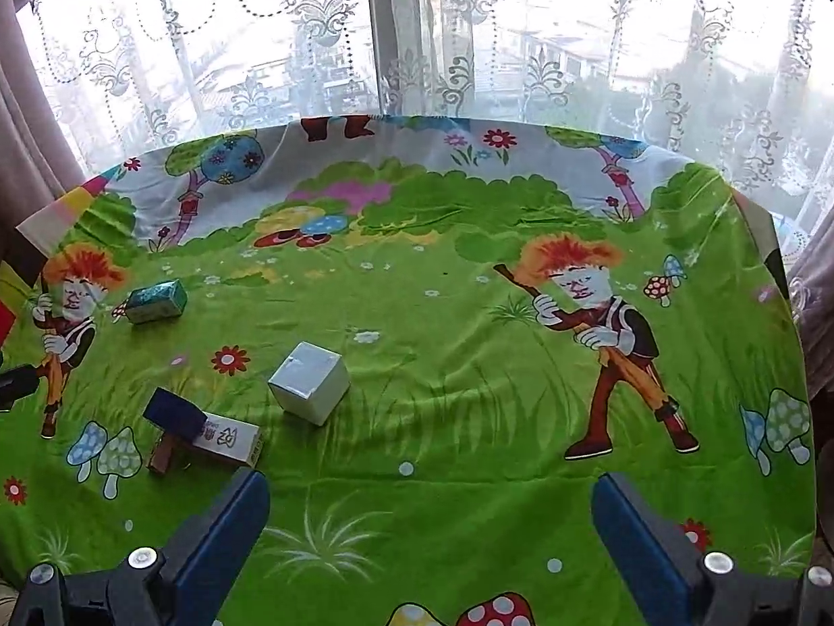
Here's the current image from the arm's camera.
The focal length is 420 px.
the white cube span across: 5.2 centimetres.
